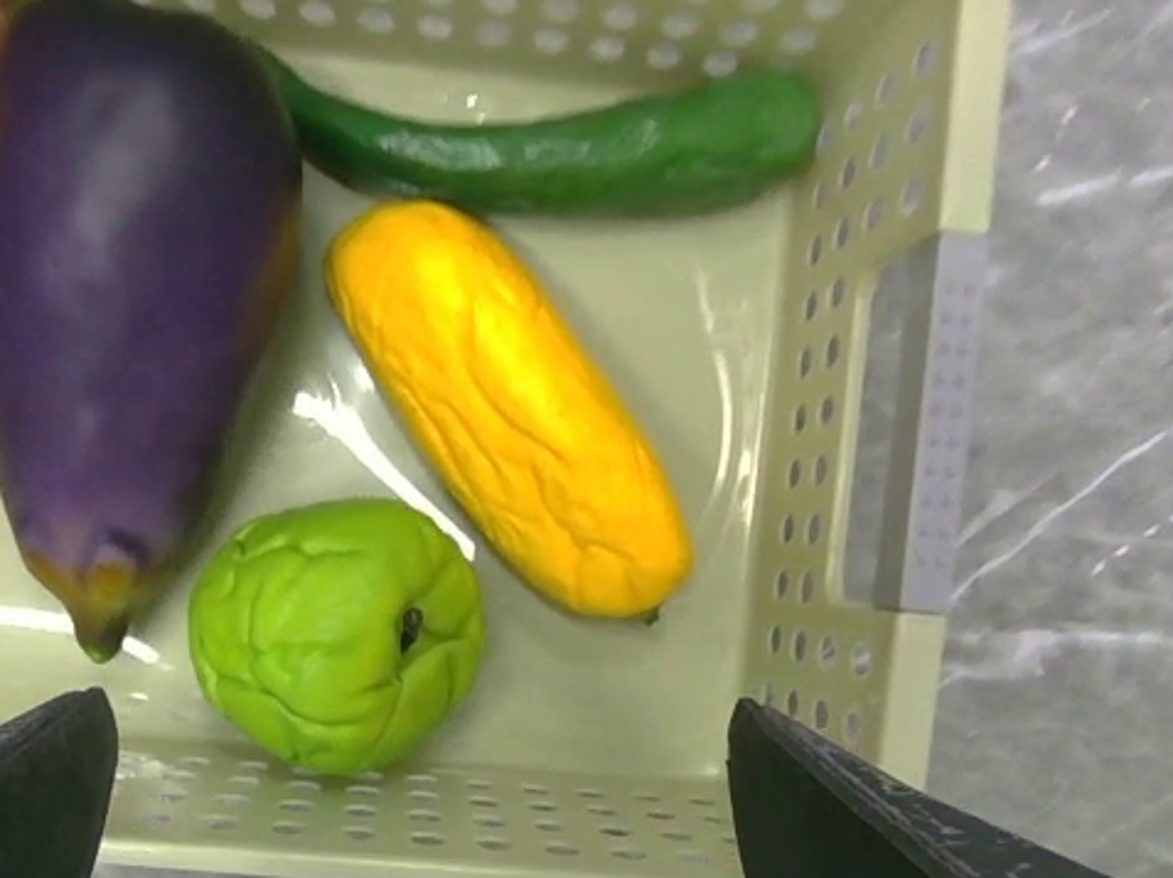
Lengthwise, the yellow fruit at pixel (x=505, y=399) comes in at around 11.9 centimeters.
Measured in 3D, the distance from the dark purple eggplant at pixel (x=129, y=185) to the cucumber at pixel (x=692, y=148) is 13.6 centimeters.
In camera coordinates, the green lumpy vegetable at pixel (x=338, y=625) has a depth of 22.7 centimeters.
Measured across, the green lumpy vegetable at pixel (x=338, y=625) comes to 6.4 centimeters.
